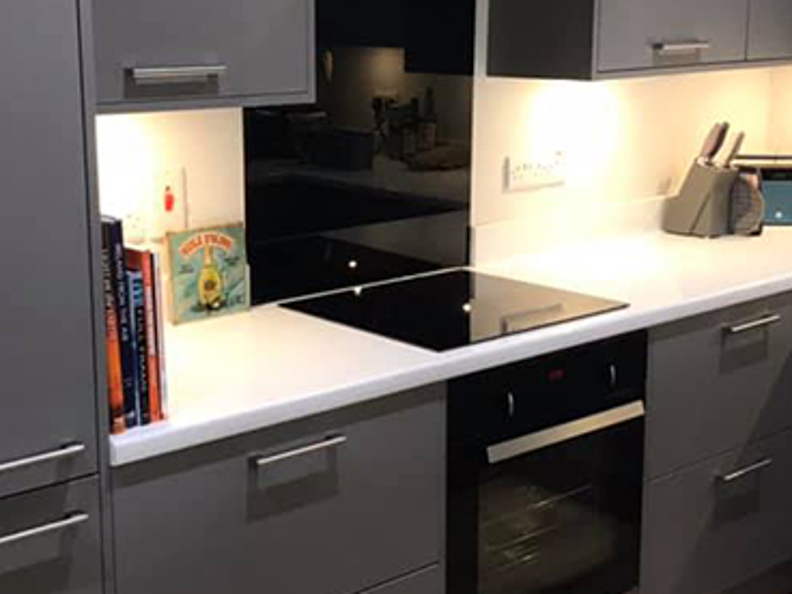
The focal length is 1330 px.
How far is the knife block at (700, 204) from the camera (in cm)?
363.7
